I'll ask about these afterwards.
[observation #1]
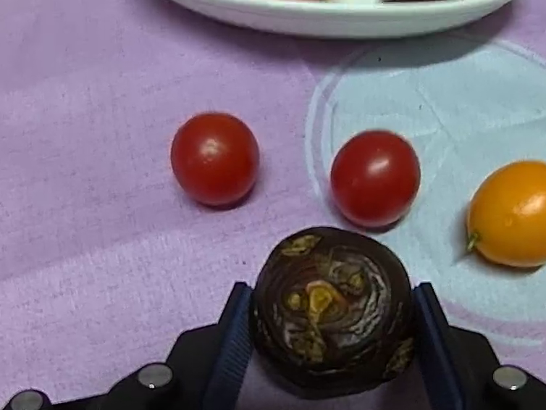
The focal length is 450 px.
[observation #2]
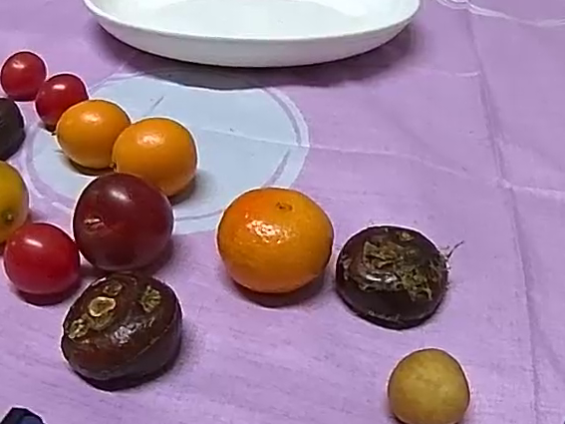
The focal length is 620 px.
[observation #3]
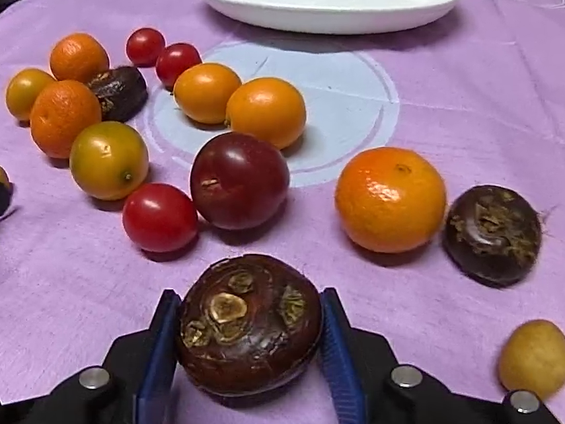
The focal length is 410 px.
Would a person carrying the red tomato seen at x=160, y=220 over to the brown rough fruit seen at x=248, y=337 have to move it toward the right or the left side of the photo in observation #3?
right
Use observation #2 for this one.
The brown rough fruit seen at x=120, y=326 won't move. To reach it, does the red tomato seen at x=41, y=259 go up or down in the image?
down
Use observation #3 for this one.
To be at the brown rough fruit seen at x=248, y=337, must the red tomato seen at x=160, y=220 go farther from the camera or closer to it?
closer
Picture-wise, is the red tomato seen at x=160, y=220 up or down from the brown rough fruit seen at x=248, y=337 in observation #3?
up
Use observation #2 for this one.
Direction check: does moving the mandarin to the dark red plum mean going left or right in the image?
left
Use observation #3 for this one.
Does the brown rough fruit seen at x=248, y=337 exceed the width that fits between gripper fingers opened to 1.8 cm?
Yep.
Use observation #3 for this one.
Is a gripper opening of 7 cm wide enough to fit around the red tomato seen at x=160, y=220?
Yep.
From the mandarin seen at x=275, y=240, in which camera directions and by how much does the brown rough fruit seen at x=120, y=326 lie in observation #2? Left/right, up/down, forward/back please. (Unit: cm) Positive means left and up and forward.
(+5.0, -2.8, -2.9)
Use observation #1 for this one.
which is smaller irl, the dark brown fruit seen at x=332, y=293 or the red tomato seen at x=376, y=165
red tomato
